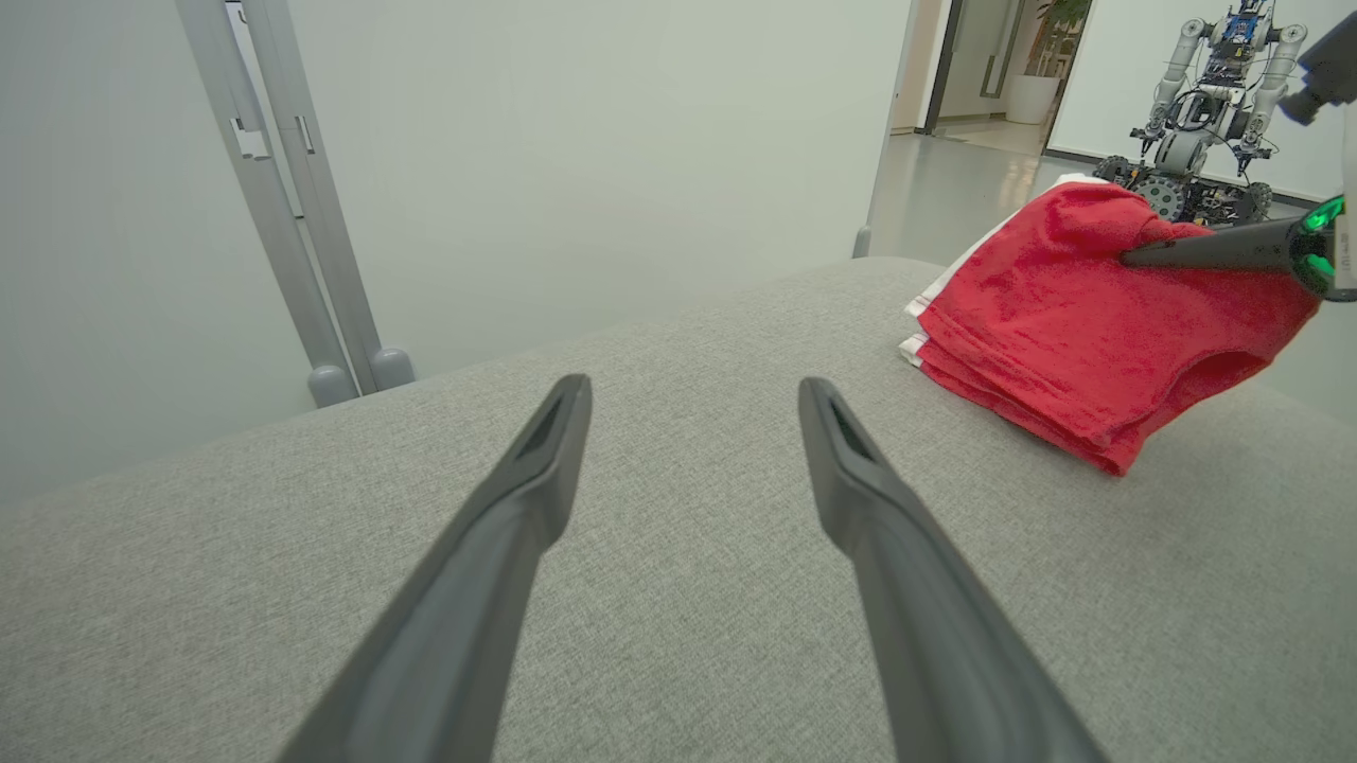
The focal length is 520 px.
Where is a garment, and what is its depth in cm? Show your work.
Pixel: (1071, 307)
Edges: (1046, 440), (1162, 219)
Apparent size = sqrt((1162 - 1046)^2 + (440 - 219)^2) = 250 px
Actual size: about 14.2 cm
Distance = focal length * actual size / apparent size = 520 * 14.2 / 250 = 29.5 cm
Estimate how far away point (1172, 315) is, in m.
0.27
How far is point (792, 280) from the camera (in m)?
0.55
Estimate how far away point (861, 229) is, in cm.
111.9
